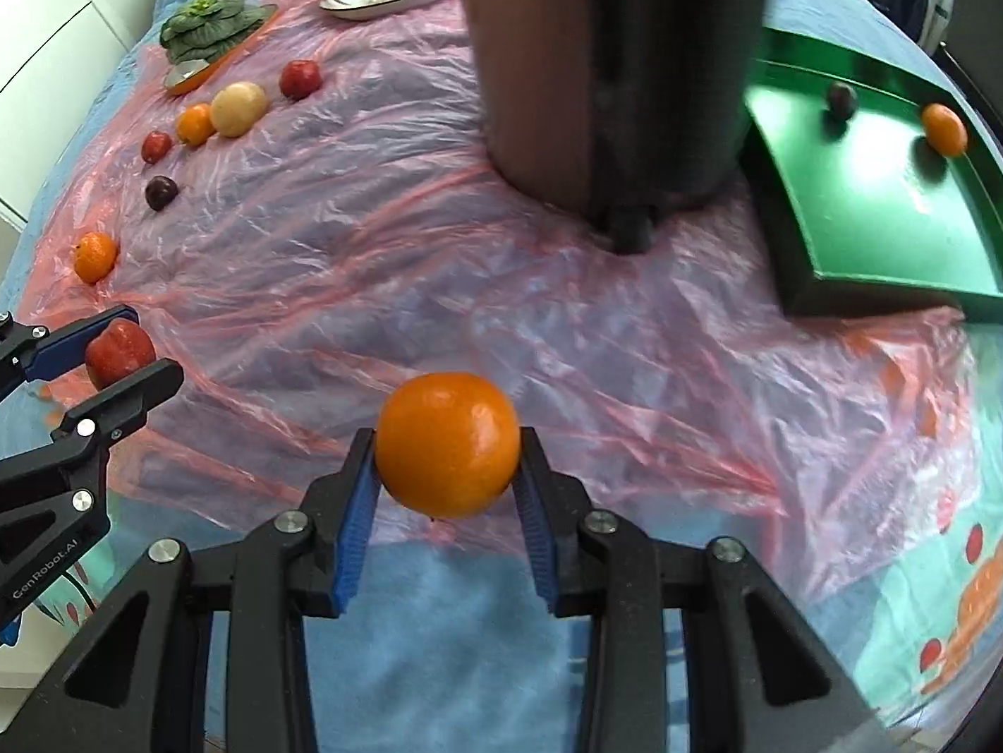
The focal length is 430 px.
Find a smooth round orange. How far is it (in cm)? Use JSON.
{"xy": [447, 434], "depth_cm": 9.7}
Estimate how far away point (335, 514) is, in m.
0.08
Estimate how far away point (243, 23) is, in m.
0.38
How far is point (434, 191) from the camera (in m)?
0.22
